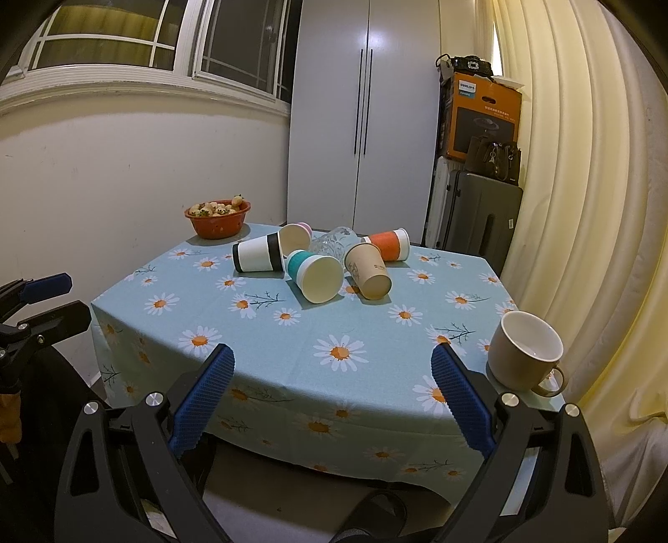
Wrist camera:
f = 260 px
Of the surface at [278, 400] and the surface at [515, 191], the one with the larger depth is the surface at [515, 191].
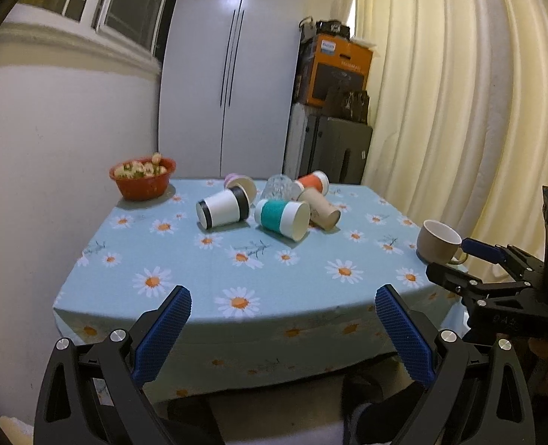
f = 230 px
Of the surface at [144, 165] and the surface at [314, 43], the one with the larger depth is the surface at [314, 43].
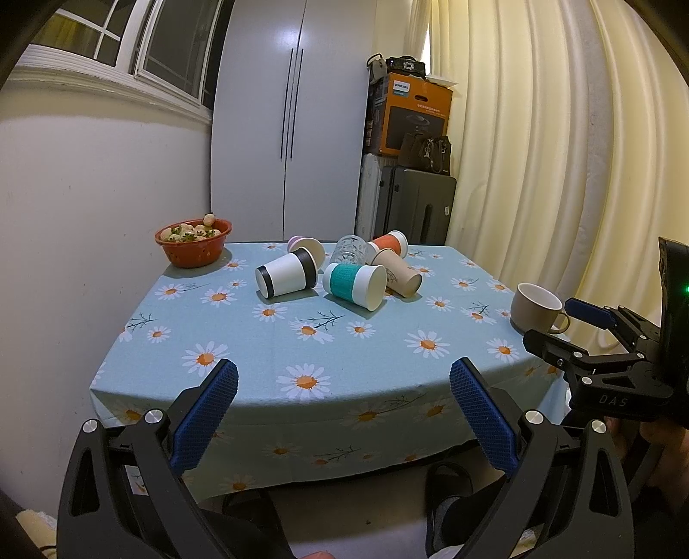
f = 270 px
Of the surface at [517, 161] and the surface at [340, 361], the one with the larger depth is the surface at [517, 161].
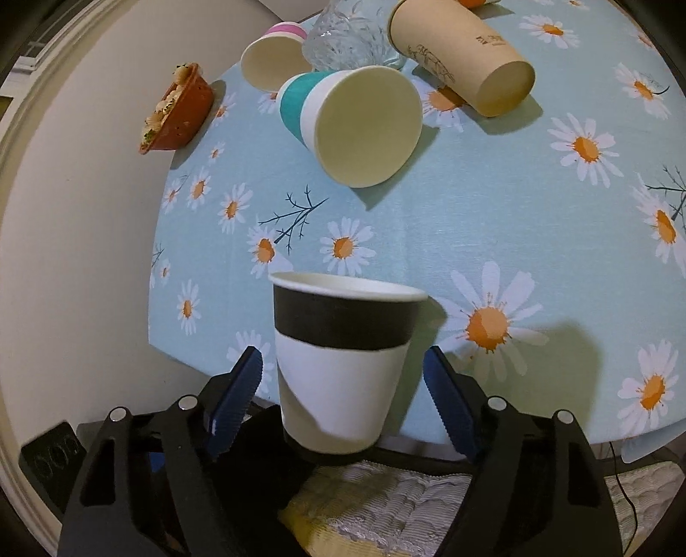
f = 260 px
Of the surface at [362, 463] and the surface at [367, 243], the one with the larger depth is the surface at [362, 463].
